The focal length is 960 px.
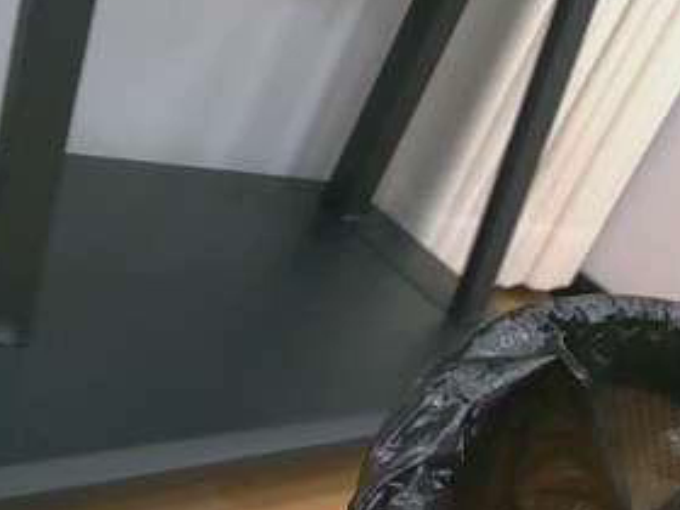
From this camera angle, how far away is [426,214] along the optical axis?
1166 mm

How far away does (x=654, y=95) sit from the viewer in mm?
1289

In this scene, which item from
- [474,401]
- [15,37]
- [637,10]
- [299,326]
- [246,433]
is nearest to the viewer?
[474,401]

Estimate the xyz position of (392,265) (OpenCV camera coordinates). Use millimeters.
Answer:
(57, 13, 1056)

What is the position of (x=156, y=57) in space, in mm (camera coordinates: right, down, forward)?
(-187, -200, 996)

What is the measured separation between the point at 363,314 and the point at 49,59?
430mm

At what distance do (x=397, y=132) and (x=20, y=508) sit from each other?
2.194ft

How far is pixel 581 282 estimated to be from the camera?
4.733 feet

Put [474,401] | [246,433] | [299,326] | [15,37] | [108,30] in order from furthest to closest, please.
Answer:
[108,30] → [299,326] → [246,433] → [15,37] → [474,401]

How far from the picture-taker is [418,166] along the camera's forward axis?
3.862ft

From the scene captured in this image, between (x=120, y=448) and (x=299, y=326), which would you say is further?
(x=299, y=326)

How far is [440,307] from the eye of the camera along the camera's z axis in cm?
101.0

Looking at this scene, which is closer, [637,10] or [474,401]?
[474,401]

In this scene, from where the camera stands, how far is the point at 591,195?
133.3 centimetres

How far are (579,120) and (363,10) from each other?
31.2cm

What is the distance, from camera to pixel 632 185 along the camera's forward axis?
1.405 metres

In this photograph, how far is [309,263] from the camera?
3.184ft

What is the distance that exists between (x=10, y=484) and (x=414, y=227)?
0.727 metres

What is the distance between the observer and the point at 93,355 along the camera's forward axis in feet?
2.198

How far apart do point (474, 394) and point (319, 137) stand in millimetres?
981

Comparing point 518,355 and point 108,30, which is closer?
point 518,355

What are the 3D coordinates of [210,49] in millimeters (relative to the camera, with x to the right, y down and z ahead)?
(-137, -214, 1029)

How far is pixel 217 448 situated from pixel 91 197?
0.336m
